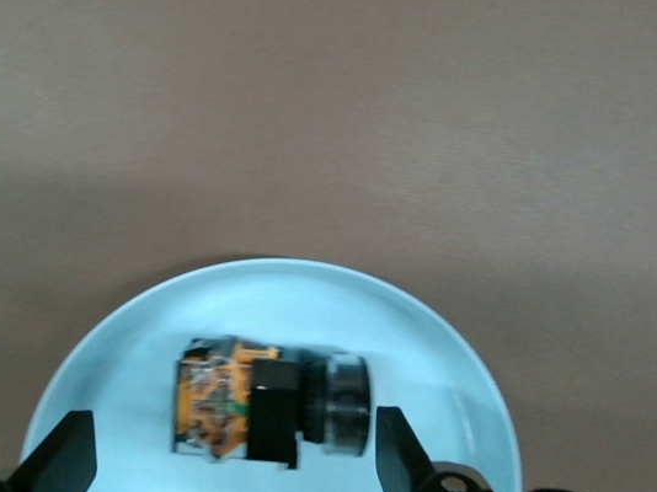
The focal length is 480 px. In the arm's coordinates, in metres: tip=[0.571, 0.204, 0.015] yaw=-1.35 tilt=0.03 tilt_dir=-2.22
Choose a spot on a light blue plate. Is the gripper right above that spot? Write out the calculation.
Light blue plate: pixel (273, 300)
Going straight down, the gripper lands at: (238, 418)
Gap right in the picture ≈ 0.013 m
Gap up in the picture ≈ 0.035 m
Picture right, in the arm's axes = (cos(yaw), sin(yaw)) = (cos(-1.35), sin(-1.35)) = (0.219, -0.976)
Picture up, in the arm's axes = (-sin(yaw), cos(yaw)) = (0.976, 0.219)
Move = gap right × picture right + gap up × picture up = 0.013 × (0.219, -0.976) + 0.035 × (0.976, 0.219) = (0.037, -0.005) m
Target = tip + move = (0.571, 0.204) + (0.037, -0.005) = (0.608, 0.199) m
Distance to move = √(0.037² + (-0.005)²) = 0.037 m
Lined up (within 0.02 m)? 0.037 ≥ 0.02, so no
